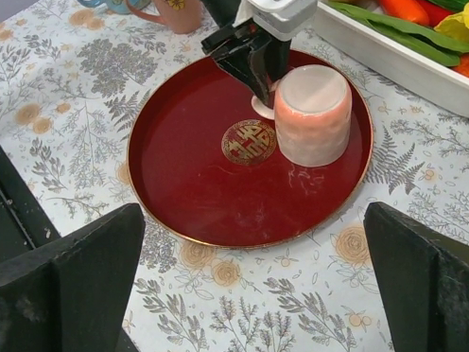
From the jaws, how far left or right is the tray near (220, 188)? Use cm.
4.2 cm left
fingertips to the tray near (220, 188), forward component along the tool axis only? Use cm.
20.6 cm
